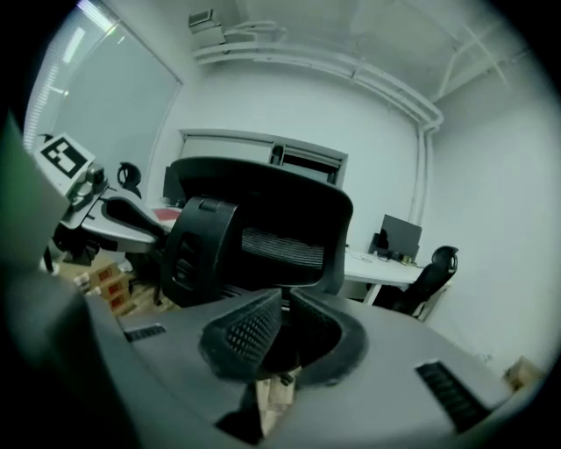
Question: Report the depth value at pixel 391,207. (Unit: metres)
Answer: roughly 1.353m

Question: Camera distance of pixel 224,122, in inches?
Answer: roughly 50.0in

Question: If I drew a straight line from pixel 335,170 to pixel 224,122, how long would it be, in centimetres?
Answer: roughly 148.7cm

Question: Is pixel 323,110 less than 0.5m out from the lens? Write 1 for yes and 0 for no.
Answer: 0

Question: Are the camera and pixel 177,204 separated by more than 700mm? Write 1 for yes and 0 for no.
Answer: 1

